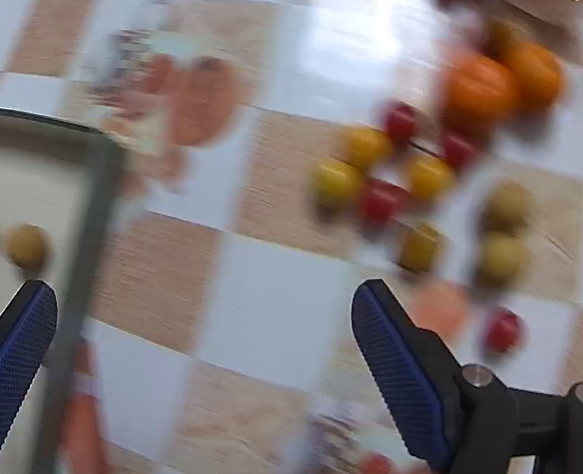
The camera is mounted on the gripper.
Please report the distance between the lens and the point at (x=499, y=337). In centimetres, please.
18.6 cm.

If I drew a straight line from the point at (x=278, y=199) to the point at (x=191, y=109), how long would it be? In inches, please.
2.7 in.

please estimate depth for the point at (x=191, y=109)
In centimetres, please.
22.4 cm.

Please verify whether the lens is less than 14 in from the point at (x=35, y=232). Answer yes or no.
Yes.

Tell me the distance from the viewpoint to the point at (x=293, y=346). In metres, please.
0.208 m.

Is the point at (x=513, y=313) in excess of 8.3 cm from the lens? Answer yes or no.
Yes.

